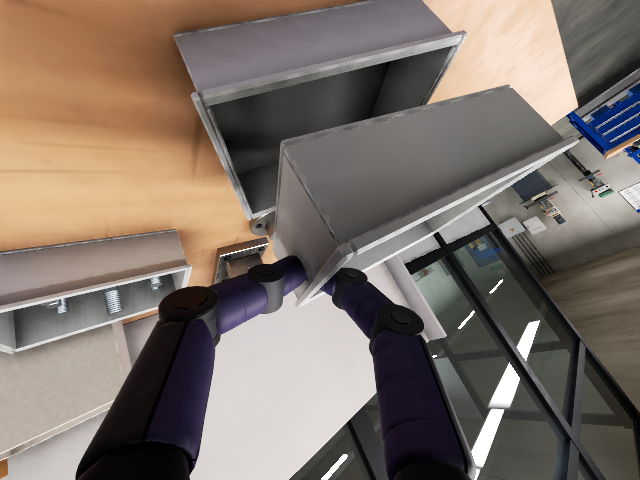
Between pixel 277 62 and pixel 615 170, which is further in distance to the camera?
pixel 615 170

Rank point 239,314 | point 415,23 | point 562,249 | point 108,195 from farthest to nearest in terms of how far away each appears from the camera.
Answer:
point 562,249 > point 108,195 > point 415,23 > point 239,314

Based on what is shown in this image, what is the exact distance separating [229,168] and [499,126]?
150mm

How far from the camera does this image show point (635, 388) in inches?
89.54

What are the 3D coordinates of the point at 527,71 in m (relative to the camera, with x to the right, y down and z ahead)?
(0.266, -0.216, 0.300)

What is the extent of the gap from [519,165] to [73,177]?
0.860ft

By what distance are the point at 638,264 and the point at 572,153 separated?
318.2cm

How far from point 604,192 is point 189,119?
8767mm

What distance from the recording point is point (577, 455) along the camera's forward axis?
1.093 m

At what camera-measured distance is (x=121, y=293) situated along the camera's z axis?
11.76 inches

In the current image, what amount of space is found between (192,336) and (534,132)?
18.3 centimetres

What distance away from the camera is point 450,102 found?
120mm

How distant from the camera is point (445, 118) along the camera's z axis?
11.3 cm

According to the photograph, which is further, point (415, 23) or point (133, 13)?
point (415, 23)

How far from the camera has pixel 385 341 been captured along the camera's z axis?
3.16 inches

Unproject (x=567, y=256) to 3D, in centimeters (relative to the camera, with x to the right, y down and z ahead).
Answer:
(705.2, 47.0, 666.6)

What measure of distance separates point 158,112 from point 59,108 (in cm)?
4.4

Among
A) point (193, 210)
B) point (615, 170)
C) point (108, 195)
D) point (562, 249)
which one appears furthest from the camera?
point (562, 249)

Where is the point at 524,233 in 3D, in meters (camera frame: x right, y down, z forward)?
(6.368, -0.202, 7.286)

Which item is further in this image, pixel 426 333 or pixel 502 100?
pixel 426 333

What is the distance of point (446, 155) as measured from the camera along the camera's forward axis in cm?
10.2

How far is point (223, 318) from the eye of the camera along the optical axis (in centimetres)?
8.7

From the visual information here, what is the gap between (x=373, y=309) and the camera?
0.095m
